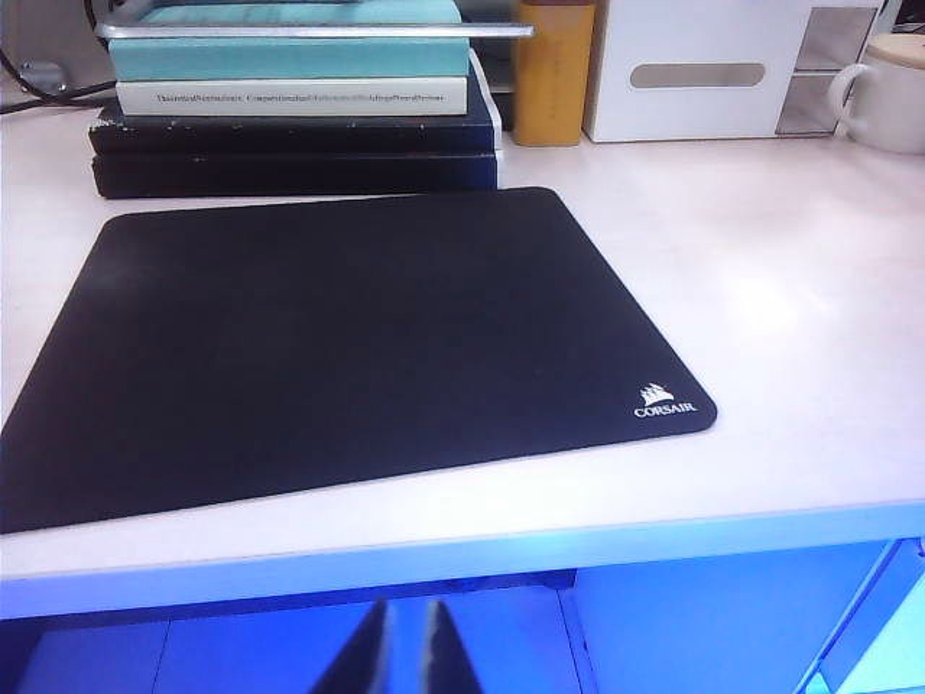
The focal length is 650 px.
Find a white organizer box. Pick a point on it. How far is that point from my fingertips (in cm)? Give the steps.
Where the fingertips would meet: at (410, 612), depth ~ 9.5 cm
White organizer box: at (682, 71), depth ~ 55.5 cm
Forward = object depth - fingertip depth = 55.5 - 9.5 = 46.0 cm
Right of the fingertips ~ 18.4 cm
Down from the fingertips ~ -27.1 cm
Total distance = sqrt(forward**2 + right**2 + down**2) = sqrt(46.0**2 + 18.4**2 + (-27.1)**2) = 56.5 cm
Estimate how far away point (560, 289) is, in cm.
38.5
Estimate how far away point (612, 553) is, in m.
0.263
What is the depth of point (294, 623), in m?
0.955
